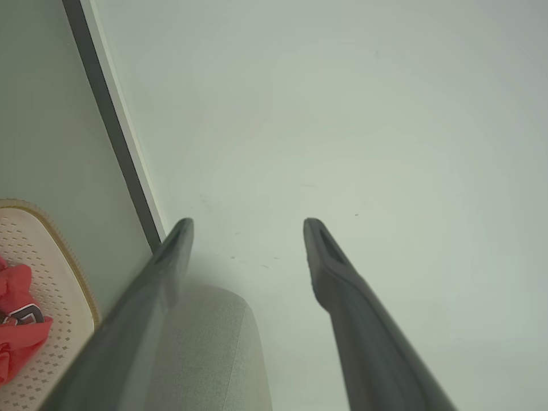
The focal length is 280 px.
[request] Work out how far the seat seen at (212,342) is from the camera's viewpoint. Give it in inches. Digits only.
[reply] 23.8
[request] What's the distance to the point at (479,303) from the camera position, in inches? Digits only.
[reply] 32.2
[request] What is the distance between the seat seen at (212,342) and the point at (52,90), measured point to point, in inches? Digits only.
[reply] 25.0
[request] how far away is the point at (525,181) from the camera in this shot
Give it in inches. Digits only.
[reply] 25.4
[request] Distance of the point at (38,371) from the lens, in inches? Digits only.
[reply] 14.8
